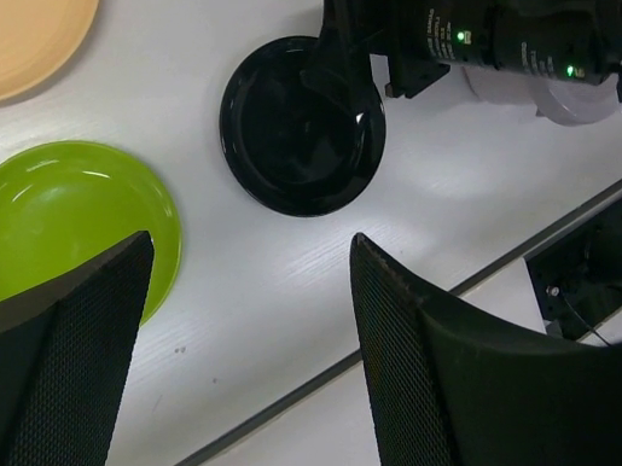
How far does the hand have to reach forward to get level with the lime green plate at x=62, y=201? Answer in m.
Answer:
0.129m
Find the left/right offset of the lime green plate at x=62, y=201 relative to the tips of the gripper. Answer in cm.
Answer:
Left: 14.5cm
